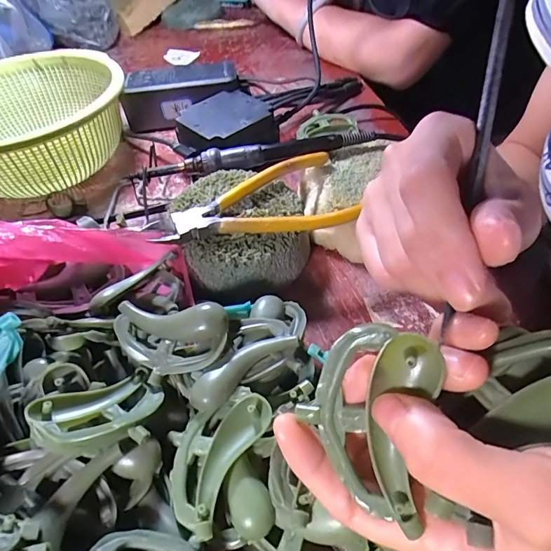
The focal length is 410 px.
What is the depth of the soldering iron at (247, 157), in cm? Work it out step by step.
Edge pixels: (145, 170), (376, 138)
Actual span across the view ≈ 19.7 cm
Span in the image = √((376 - 145)² + (170 - 138)²) = 233 px
Depth = focal length · actual span / span in the image = 410 · 19.7 / 233 = 34.7 cm
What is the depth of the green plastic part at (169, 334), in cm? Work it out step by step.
Edge pixels: (114, 330), (228, 332)
Actual span across the view ≈ 6.4 cm
Span in the image = √((228 - 114)² + (332 - 330)²) = 114 px
Depth = focal length · actual span / span in the image = 410 · 6.4 / 114 = 23.0 cm
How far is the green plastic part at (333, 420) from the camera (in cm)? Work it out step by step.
Edge pixels: (410, 332), (410, 540)
Actual span across the view ≈ 7.0 cm
Span in the image = 540 - 332 = 208 px
Depth = focal length · actual span / span in the image = 410 · 7.0 / 208 = 13.8 cm
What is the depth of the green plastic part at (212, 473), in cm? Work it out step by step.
Edge pixels: (248, 390), (178, 522)
Actual span across the view ≈ 7.4 cm
Span in the image = √((248 - 178)² + (522 - 390)²) = 149 px
Depth = focal length · actual span / span in the image = 410 · 7.4 / 149 = 20.4 cm
